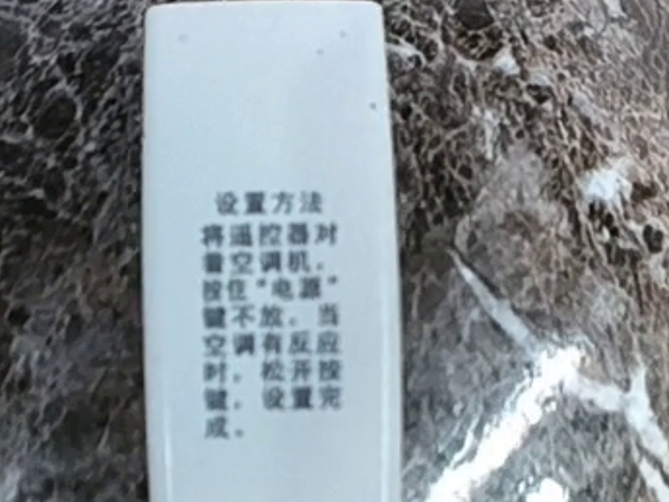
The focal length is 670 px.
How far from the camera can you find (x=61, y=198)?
0.328ft

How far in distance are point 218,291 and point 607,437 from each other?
0.086m

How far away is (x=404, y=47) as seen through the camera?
0.119 meters

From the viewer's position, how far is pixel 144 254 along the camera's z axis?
67 millimetres

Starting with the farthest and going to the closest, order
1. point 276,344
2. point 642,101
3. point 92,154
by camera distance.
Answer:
point 642,101, point 92,154, point 276,344

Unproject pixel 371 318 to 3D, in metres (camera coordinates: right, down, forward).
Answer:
(0.004, 0.007, 0.069)

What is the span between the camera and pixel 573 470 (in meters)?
0.113

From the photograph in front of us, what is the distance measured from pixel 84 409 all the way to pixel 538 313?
0.079 meters

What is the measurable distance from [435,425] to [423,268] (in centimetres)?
2.6

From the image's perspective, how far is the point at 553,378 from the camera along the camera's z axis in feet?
0.377

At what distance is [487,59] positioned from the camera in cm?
12.3

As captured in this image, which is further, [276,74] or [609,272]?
[609,272]

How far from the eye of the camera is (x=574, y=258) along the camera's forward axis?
12.0 centimetres

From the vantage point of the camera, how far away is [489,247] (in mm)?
116

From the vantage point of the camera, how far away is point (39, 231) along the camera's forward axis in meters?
0.098

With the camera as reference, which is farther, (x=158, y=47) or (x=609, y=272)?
(x=609, y=272)

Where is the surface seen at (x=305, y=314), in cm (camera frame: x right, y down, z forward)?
(-0.3, 0.7, 6.8)

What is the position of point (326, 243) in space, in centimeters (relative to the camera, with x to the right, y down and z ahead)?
(-0.1, -0.1, 6.9)

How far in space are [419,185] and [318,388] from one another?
57mm

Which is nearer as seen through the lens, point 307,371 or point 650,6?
point 307,371

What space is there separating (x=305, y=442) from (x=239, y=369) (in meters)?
0.010

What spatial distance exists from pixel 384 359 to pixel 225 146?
2.8 centimetres

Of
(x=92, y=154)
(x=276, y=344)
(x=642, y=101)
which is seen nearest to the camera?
(x=276, y=344)
